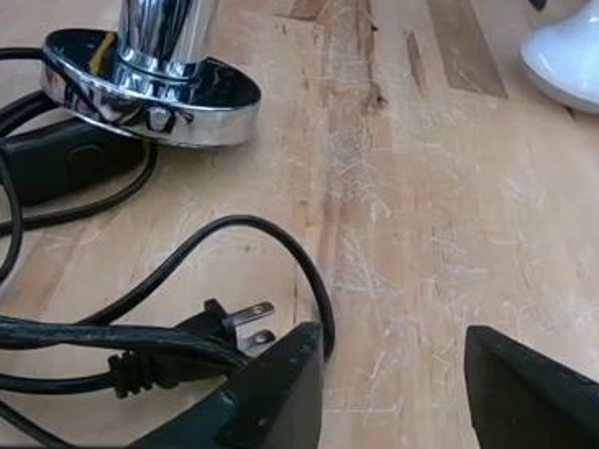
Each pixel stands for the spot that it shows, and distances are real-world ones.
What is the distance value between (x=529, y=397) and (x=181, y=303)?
0.15m

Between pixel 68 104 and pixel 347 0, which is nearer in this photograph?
pixel 68 104

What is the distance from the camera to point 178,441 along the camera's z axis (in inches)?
2.36

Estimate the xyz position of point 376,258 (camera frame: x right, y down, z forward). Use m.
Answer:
(0.034, 0.015, 0.229)

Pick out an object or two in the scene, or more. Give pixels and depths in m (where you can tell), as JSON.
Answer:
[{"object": "socket", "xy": [156, 77], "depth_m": 0.238}, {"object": "two-pin plug", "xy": [219, 325], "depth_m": 0.163}, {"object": "thin black cord", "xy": [32, 333]}]

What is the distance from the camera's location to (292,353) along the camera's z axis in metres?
0.09

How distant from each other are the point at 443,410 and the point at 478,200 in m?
0.13

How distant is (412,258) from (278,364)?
0.522 feet

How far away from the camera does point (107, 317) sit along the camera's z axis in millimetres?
161

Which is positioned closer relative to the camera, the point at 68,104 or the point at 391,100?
the point at 68,104

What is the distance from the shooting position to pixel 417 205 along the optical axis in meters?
0.26

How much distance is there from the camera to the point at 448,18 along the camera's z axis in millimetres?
452

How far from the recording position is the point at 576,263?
0.25m

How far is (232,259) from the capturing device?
0.707 ft

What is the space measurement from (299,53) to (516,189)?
167mm

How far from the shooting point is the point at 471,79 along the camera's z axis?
37.3 cm

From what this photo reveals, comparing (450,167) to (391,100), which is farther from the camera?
(391,100)

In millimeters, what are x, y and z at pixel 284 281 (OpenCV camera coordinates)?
(-5, 23, 211)
